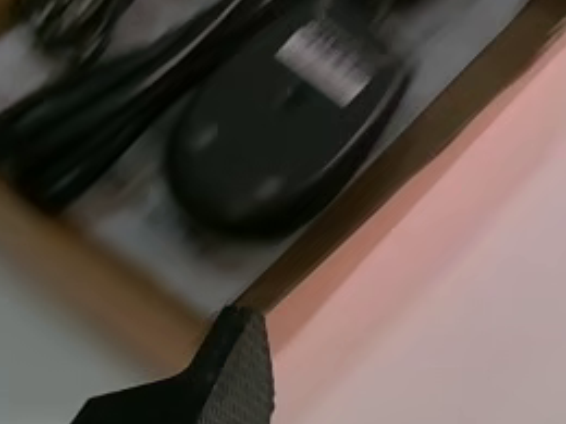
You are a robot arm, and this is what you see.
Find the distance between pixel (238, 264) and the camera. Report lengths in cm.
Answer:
Pixel (238, 264) sits about 33.1 cm away.
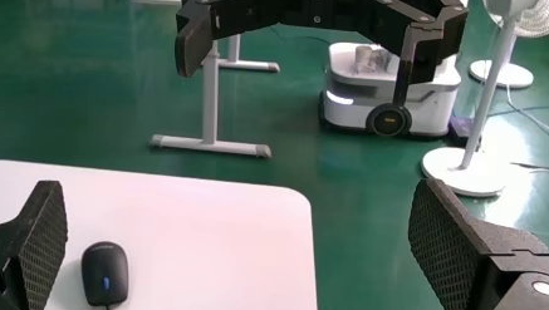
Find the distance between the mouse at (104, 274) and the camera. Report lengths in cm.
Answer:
The mouse at (104, 274) sits about 60.2 cm away.
